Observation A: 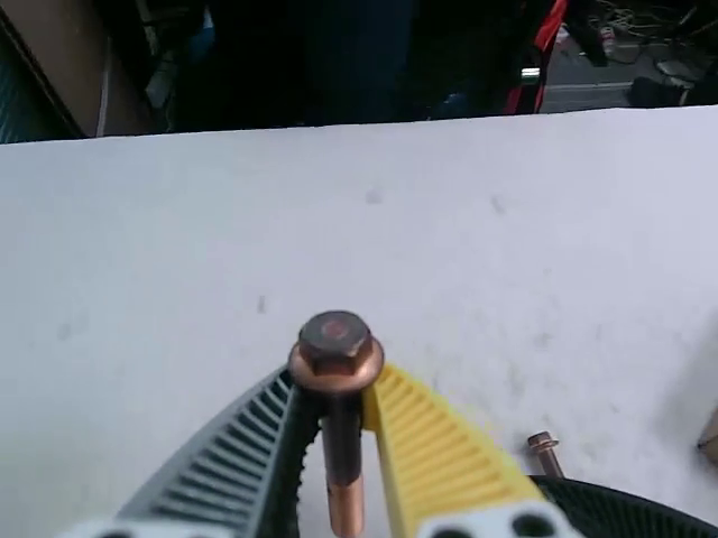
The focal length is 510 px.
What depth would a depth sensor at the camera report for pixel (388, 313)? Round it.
I'd estimate 38 cm.

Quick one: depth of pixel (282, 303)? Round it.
Roughly 38 cm from the viewpoint.

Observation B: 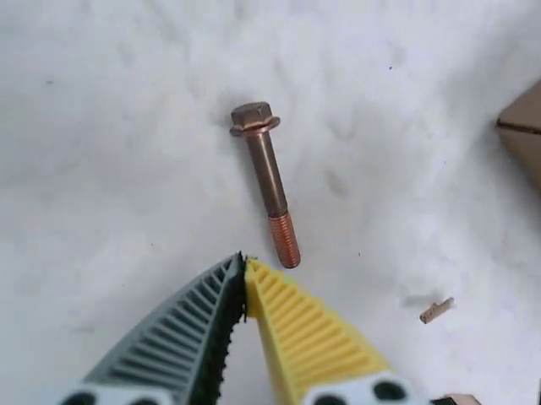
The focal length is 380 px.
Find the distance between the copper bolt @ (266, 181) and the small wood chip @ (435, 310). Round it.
Looks like 11 cm.

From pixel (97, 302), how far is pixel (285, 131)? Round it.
Approximately 12 cm.

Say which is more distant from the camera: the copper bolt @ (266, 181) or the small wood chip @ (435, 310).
The small wood chip, it's more distant.

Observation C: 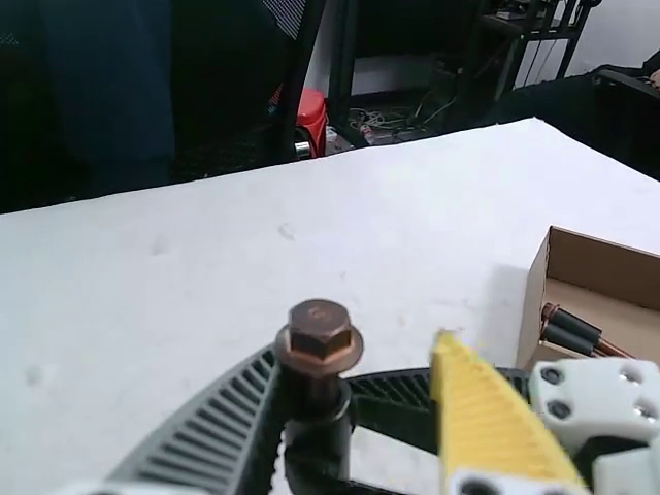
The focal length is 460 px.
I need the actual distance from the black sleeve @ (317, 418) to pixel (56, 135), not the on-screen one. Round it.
Close to 56 cm.

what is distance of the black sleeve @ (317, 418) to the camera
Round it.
Roughly 12 cm.

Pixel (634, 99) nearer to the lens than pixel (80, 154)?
no

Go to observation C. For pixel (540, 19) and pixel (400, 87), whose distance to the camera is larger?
My answer is pixel (400, 87).

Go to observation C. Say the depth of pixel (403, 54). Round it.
Roughly 251 cm from the viewpoint.

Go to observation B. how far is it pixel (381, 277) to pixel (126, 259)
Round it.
Around 13 cm, point to point.

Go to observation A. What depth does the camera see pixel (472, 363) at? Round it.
It's roughly 35 cm from the lens.

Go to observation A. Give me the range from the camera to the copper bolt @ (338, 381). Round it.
That's 11 cm.

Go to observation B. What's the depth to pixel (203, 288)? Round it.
Looks like 11 cm.

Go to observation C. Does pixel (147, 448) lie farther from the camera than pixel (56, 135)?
no

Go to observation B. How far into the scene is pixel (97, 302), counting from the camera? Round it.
Its depth is about 19 cm.

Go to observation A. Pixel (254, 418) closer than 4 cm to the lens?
no

